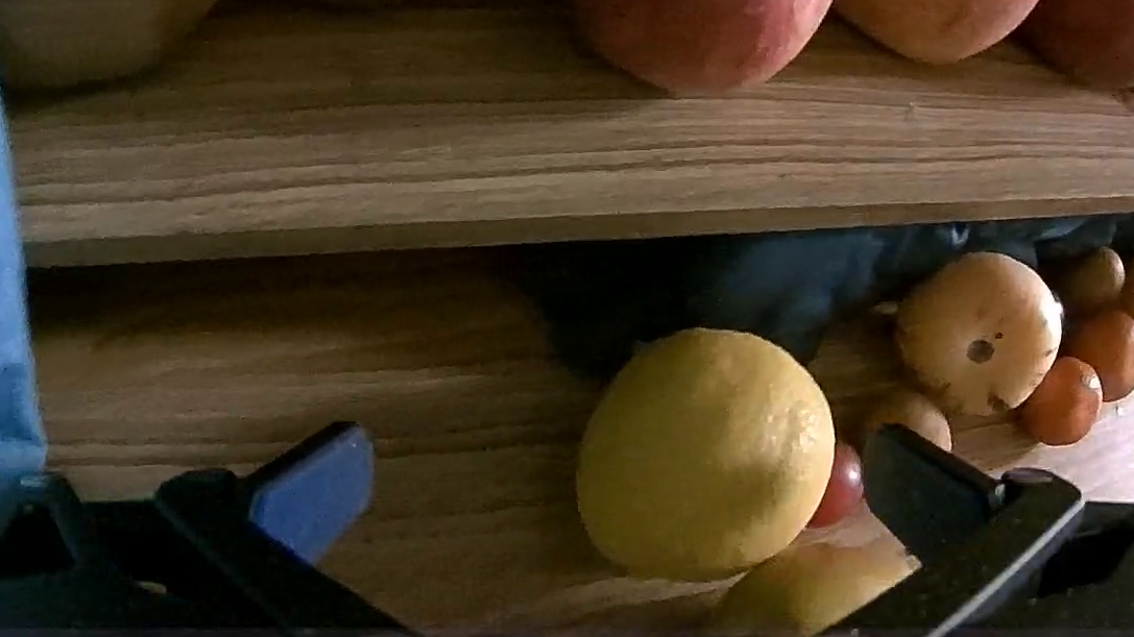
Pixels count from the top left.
> Estimate the round yellow citrus at (706, 443)'s real width, not how big it looks in the image. (Unit: cm)
5.4 centimetres
> I want to know how far the round yellow citrus at (706, 443) is from the camera. (Unit: cm)
15.3 centimetres
